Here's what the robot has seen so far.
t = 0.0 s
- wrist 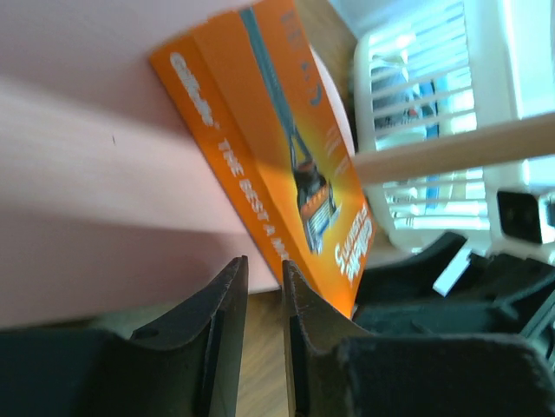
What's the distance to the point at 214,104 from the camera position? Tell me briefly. Its depth is about 13.8 cm.
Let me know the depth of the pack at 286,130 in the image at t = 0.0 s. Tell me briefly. Its depth is about 17.1 cm.
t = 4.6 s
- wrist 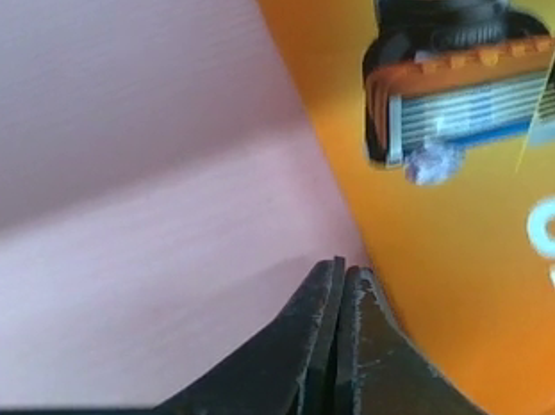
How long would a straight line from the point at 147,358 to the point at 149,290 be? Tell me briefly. About 1.6 cm.
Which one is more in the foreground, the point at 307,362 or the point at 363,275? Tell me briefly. The point at 307,362.
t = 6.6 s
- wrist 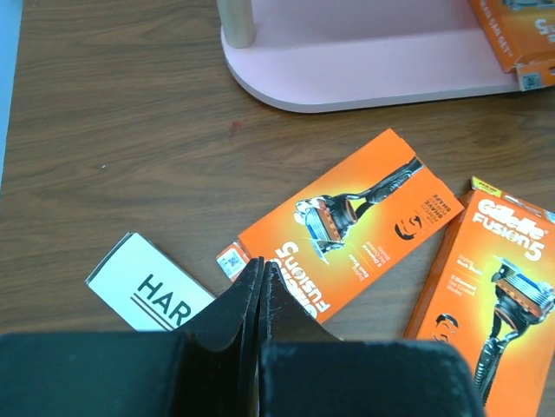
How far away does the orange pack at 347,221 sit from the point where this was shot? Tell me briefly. I'd estimate 29.1 cm.
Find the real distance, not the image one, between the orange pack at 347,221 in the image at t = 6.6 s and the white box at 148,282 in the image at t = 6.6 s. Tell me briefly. Around 17.1 cm, point to point.
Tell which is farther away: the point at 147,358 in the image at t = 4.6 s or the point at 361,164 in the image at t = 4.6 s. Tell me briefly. the point at 147,358 in the image at t = 4.6 s
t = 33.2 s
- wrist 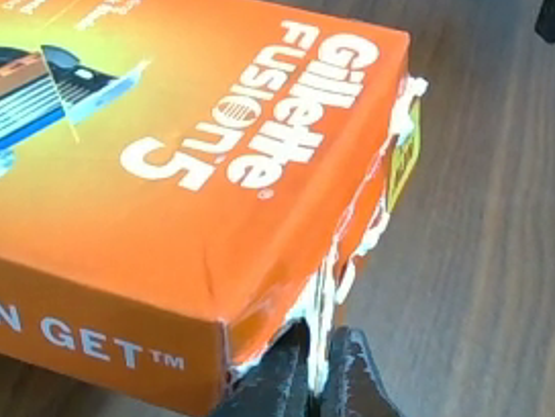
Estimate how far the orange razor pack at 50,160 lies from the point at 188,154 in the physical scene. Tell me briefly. About 2.3 cm, straight-line.
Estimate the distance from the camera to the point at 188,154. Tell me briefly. About 14.4 cm from the camera.
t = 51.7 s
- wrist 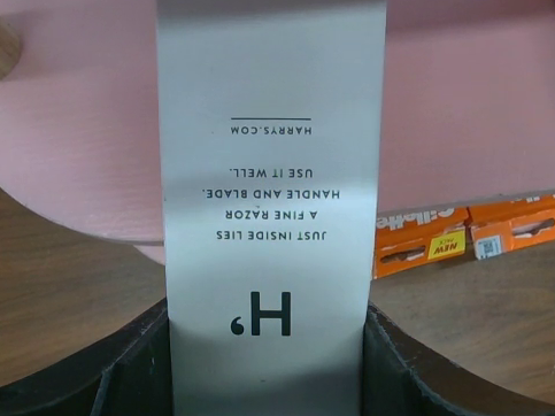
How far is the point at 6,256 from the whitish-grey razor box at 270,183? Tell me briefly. That's roughly 34.0 cm.
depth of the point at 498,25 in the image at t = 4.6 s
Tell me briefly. It's 15.0 cm away.
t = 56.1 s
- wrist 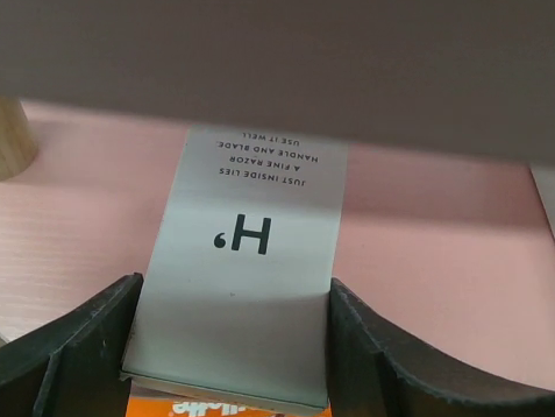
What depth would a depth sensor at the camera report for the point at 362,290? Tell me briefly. The point at 362,290 sits about 17.9 cm away.
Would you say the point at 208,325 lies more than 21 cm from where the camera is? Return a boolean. false
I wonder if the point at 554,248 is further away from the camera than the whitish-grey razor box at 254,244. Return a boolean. true
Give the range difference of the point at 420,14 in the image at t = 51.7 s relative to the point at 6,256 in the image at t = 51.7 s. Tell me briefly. Around -17.8 cm, I think.
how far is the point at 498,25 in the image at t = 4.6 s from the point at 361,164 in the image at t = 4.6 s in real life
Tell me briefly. 4.5 cm
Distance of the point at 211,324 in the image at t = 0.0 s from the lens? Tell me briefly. Somewhere near 8.4 cm.
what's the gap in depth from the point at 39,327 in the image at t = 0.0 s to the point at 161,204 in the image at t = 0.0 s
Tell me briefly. 3.7 cm behind.
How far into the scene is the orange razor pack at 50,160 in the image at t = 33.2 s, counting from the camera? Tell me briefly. Around 14.2 cm.
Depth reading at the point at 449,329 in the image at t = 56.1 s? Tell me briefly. Somewhere near 18.0 cm.
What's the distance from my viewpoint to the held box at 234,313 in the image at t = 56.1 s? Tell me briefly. That's 12.6 cm.
